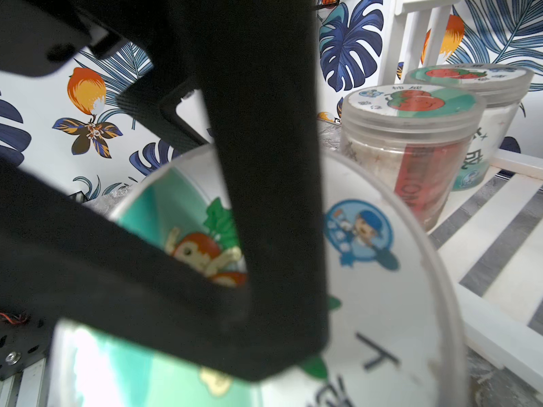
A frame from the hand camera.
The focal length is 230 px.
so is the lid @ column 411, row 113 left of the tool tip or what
no

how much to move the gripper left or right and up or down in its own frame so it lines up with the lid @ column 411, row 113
Shift 3.5 in to the right and 2.7 in up.

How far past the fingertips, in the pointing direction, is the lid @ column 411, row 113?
3.3 in in the pointing direction.

